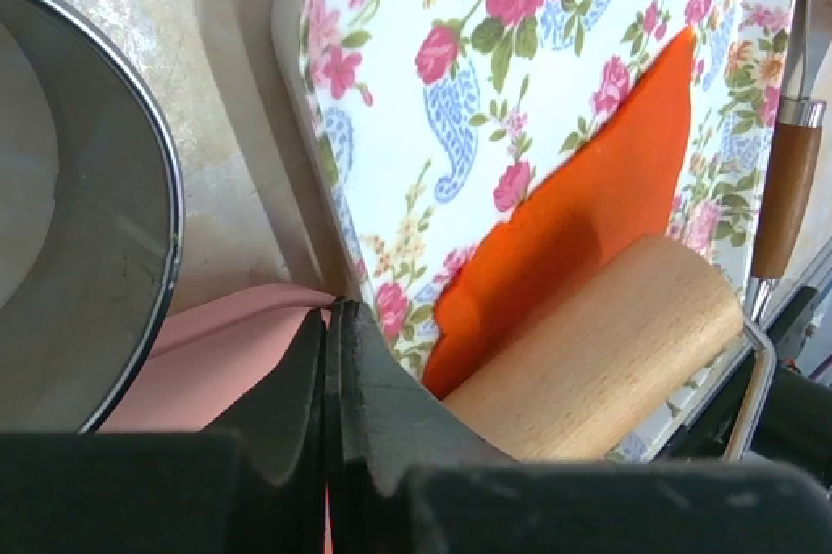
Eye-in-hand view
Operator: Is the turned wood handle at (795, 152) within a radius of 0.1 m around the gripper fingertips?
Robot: No
